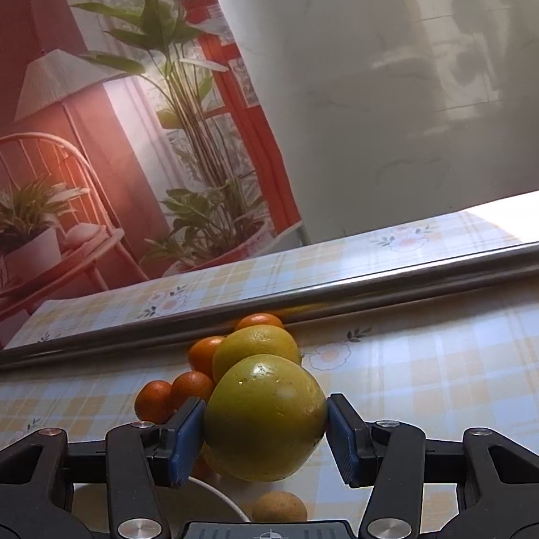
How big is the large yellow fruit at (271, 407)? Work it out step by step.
Physical size ≈ 4.3 cm
Opposite edges: (227, 472), (299, 366)
Size in pixels = √((299 − 227)² + (472 − 366)²) = 128 px
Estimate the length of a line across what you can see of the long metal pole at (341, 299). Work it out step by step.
Physical size ≈ 2.7 cm
Opposite edges: (338, 280), (344, 314)
Size in pixels = √((344 − 338)² + (314 − 280)²) = 35 px
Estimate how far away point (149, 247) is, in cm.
104.4
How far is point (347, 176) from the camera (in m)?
1.354
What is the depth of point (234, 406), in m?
0.130
